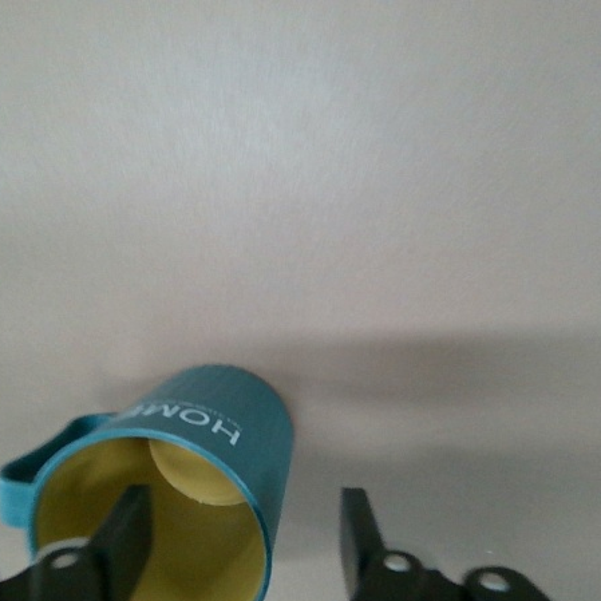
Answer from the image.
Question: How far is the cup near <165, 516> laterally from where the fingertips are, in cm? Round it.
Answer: Just about 4 cm to the left.

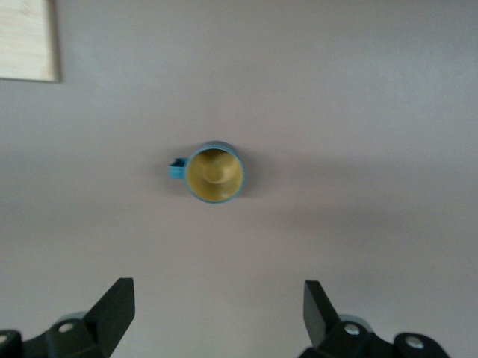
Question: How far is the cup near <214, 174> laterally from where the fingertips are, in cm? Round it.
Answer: Just about 3 cm to the left.

